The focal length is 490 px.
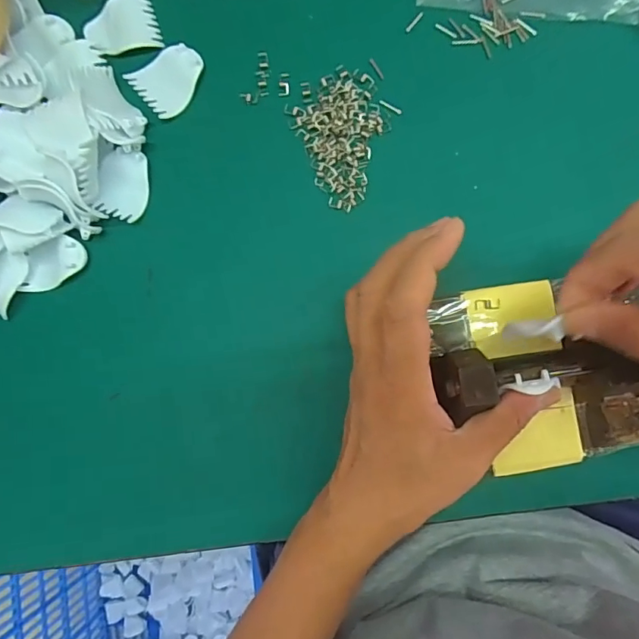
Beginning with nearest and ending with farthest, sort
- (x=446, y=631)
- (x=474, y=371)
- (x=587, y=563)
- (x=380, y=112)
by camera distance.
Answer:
(x=474, y=371) < (x=446, y=631) < (x=380, y=112) < (x=587, y=563)

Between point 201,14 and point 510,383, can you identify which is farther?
point 201,14

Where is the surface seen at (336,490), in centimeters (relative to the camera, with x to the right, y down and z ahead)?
(1.0, 9.1, 25.9)

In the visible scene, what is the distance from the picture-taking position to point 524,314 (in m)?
0.28

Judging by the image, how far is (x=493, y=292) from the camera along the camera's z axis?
0.28 metres

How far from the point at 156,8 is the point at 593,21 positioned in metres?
0.28

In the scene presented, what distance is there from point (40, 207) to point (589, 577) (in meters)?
0.45

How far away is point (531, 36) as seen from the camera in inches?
12.05

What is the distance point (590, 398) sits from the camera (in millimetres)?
278

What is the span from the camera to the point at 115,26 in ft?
1.09

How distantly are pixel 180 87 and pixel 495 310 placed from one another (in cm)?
24.5

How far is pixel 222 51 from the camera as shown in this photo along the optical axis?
12.72 inches

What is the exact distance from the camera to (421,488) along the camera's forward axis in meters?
0.23

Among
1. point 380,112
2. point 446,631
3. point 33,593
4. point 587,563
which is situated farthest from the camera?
point 33,593

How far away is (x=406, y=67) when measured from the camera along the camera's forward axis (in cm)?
31.2

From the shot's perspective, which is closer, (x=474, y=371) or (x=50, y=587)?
(x=474, y=371)

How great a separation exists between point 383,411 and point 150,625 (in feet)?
3.37

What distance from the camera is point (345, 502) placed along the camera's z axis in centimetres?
25.4

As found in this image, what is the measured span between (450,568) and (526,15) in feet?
1.20

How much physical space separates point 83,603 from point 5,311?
0.87 metres

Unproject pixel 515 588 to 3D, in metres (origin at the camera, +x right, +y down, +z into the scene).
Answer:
(0.128, 0.176, 0.315)

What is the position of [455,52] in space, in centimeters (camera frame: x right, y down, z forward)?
(8.7, -16.9, 31.1)
